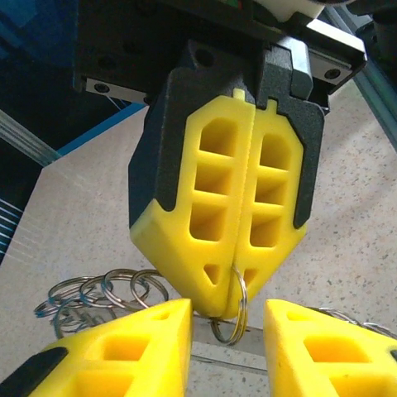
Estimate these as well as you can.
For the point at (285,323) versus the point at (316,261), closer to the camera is the point at (285,323).
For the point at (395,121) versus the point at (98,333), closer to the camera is the point at (98,333).
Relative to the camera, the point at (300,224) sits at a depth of ten centimetres.
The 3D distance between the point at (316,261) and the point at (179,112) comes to twenty-five centimetres.
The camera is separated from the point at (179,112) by eight centimetres.
